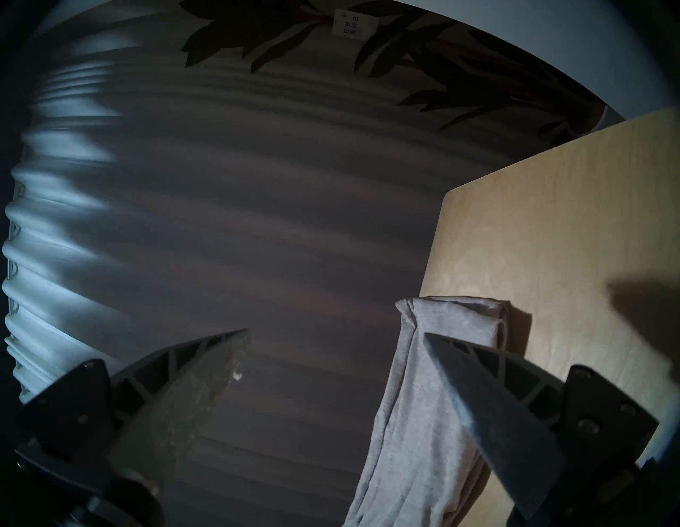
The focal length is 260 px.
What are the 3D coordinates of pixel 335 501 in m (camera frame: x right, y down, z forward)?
(-0.004, 1.109, 1.037)

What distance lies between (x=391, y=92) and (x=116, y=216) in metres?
1.207

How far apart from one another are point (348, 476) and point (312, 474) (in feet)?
0.524

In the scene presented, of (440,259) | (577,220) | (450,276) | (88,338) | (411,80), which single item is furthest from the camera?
(88,338)

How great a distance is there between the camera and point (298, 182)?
3.054ft

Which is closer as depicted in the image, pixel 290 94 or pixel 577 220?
pixel 577 220

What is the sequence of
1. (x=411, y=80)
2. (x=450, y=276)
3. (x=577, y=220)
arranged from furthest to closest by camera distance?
(x=411, y=80), (x=450, y=276), (x=577, y=220)

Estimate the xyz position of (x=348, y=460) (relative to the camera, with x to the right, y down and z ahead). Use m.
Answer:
(0.052, 0.859, 1.028)

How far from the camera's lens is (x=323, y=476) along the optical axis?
1.028 m

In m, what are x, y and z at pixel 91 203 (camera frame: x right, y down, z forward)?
(-1.068, -0.254, 0.948)

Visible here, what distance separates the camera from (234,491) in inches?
40.85

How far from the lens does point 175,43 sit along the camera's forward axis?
891mm

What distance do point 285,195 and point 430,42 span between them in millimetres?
667

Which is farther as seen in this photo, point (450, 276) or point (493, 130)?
point (493, 130)

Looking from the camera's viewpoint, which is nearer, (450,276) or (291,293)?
(450,276)

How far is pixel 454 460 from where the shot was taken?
0.635 ft

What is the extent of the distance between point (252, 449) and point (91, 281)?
1022mm

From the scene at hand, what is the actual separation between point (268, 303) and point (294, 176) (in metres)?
0.480

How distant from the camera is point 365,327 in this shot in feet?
3.212

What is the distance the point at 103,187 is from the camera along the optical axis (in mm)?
941

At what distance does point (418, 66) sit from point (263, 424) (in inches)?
55.56

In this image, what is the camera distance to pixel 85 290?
981mm

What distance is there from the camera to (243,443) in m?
1.020
